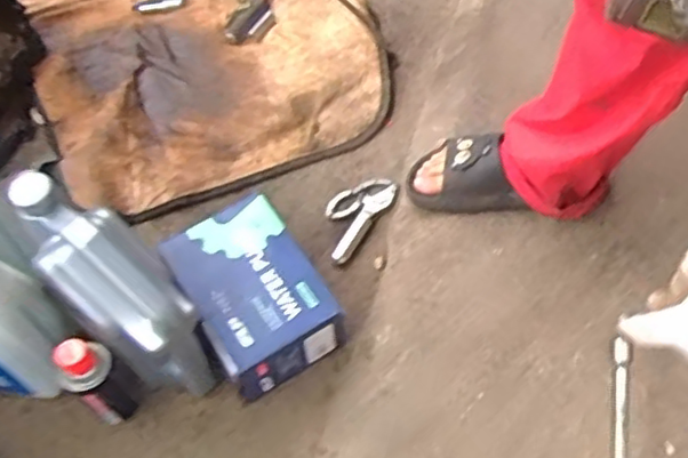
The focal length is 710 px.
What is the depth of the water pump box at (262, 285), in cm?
95.6
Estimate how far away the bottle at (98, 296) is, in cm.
87.1
